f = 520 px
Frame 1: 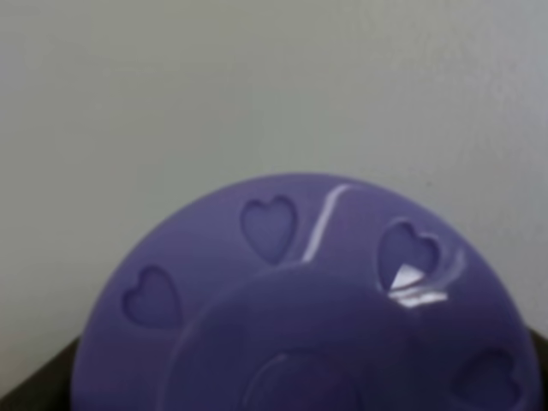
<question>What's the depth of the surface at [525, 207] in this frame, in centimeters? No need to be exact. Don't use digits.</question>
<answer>Eleven centimetres.</answer>
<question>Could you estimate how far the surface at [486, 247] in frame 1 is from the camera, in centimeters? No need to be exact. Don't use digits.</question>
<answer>Twelve centimetres.</answer>
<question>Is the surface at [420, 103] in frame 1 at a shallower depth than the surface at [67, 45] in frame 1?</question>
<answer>Yes.</answer>
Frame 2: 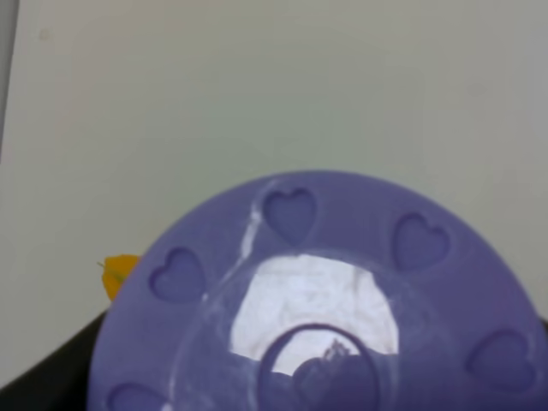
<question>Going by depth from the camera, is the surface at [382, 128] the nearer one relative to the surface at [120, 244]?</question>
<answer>Yes.</answer>
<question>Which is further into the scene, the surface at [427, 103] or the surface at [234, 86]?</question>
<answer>The surface at [234, 86].</answer>
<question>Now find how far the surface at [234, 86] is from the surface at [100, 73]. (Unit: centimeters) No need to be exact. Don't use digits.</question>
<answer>Twelve centimetres.</answer>
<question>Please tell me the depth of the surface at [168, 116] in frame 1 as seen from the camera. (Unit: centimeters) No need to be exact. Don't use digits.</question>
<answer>Thirteen centimetres.</answer>
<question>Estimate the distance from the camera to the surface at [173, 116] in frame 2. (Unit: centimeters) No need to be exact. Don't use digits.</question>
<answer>Thirty-three centimetres.</answer>
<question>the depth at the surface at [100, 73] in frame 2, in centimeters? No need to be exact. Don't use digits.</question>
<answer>Thirty-seven centimetres.</answer>
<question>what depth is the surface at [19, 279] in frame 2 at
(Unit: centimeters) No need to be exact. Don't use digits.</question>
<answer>Thirty-nine centimetres.</answer>
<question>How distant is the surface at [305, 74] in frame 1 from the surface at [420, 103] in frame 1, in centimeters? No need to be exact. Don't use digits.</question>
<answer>Three centimetres.</answer>
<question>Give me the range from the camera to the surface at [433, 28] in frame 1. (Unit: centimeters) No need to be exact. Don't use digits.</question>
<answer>Twelve centimetres.</answer>
